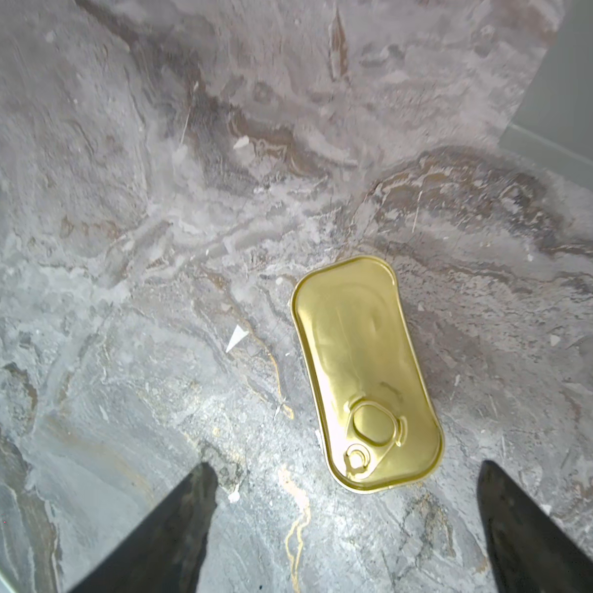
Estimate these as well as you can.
the yellow tin width, estimated (centimetres) ... 5.2
lens-to-yellow tin distance (centimetres) ... 15.5
